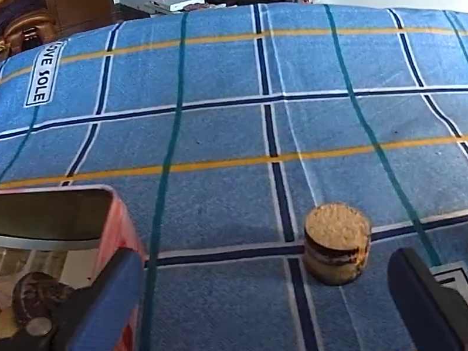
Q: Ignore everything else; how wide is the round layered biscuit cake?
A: ~31 millimetres
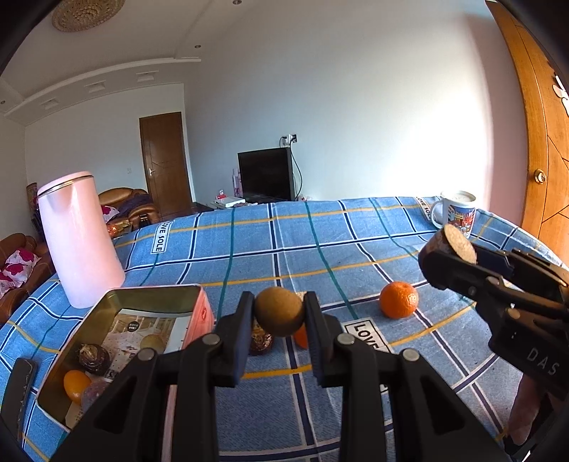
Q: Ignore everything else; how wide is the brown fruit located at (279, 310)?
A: ~25 millimetres
